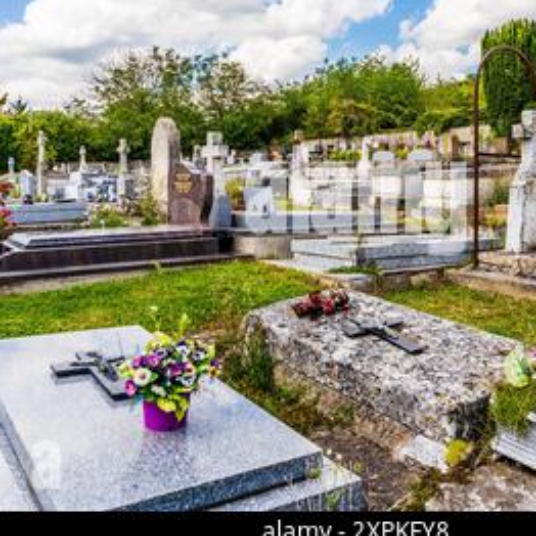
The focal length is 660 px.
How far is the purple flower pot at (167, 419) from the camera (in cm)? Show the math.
Edge pixels: (141, 411), (186, 424)
Actual span ≈ 22.0 cm
Apparent span = √((186 − 141)² + (424 − 411)²) = 47 px
Depth = focal length × actual span ÷ apparent span = 660 × 22.0 ÷ 47 = 308.9 cm
